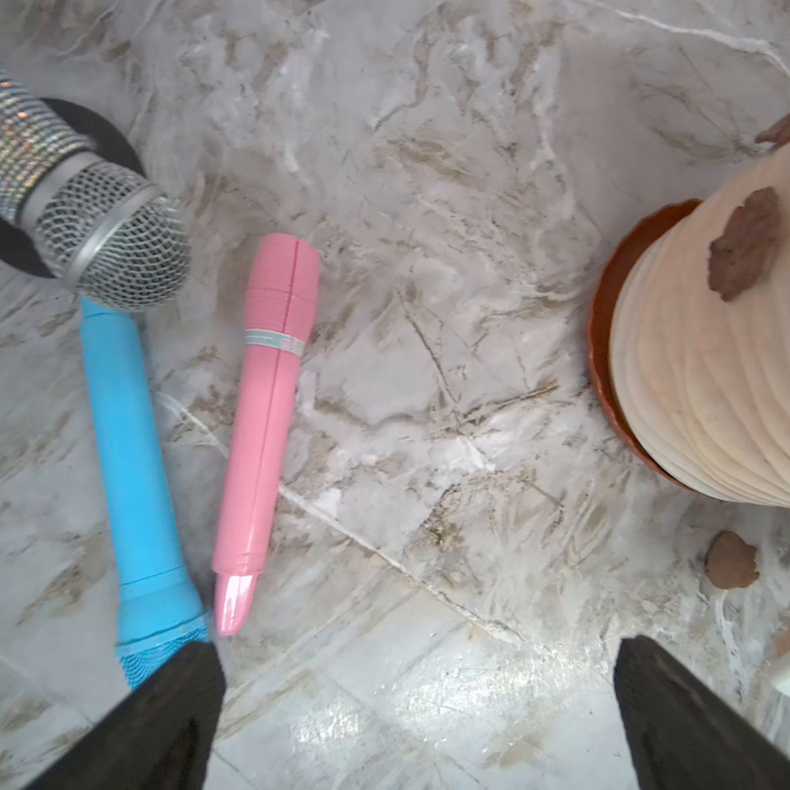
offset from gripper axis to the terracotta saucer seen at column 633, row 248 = right: 16 cm / up: 4 cm
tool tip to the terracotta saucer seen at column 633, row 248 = 33 cm
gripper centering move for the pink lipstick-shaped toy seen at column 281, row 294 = left: 9 cm / up: 2 cm
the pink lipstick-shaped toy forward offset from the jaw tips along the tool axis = 21 cm
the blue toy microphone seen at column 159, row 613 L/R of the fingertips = left
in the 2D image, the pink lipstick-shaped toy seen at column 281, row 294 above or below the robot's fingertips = above
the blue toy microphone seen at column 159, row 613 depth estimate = 25 cm
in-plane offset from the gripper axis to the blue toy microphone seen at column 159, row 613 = left: 15 cm / down: 12 cm
